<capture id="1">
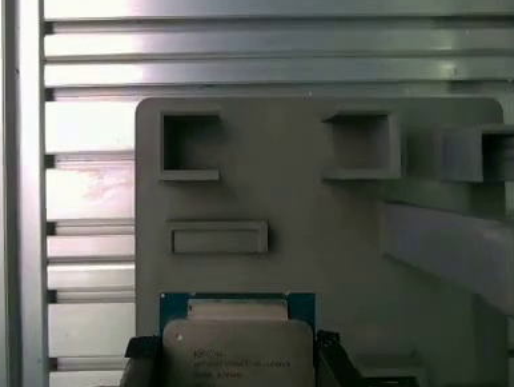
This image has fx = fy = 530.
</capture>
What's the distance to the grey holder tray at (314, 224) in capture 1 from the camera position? roughly 31.6 centimeters
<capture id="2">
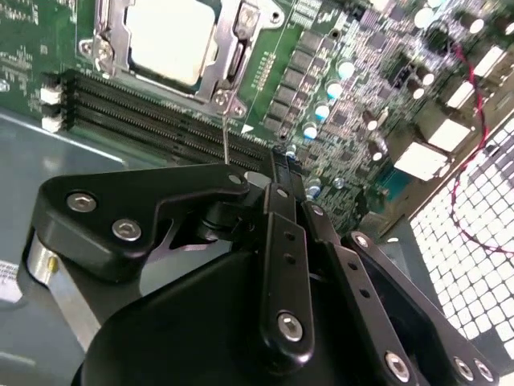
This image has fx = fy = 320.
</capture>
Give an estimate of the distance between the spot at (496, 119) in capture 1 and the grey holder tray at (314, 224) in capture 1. roughly 12.6 centimeters
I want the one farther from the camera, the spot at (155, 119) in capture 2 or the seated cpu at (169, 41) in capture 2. the spot at (155, 119) in capture 2
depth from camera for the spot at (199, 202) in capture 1 roughly 30.8 centimeters
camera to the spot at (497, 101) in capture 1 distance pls roughly 32.7 centimeters
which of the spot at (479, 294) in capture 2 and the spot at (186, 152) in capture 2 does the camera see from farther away the spot at (186, 152) in capture 2
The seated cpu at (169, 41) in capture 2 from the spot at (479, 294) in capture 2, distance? roughly 18.7 centimeters
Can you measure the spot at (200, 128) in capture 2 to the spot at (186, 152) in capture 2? roughly 2.2 centimeters
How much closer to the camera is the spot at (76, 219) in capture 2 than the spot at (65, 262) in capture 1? 24.1 centimeters
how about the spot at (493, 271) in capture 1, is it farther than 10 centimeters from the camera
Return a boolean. true
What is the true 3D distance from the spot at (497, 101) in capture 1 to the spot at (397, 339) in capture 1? roughly 15.3 centimeters
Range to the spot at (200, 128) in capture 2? roughly 20.5 centimeters
